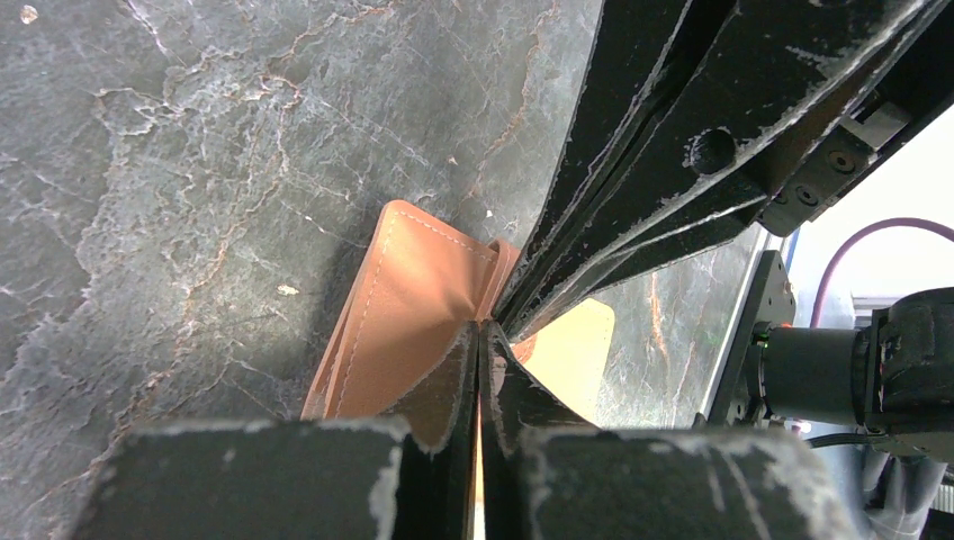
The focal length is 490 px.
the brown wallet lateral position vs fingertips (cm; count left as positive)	1.3
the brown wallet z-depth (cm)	14.4
